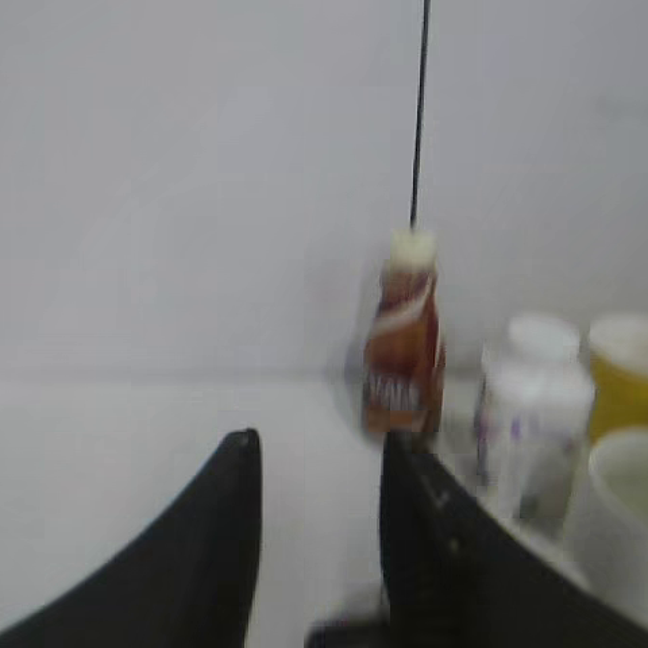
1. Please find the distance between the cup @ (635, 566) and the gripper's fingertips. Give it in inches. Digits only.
9.6
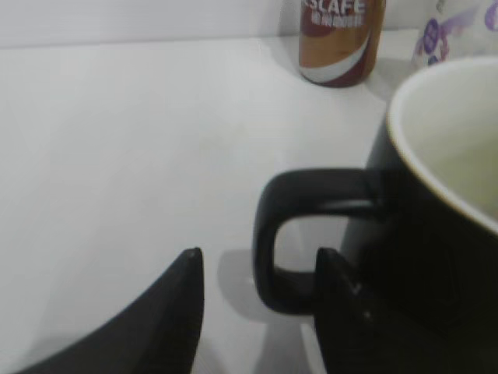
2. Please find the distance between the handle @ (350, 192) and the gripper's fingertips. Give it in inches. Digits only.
1.8
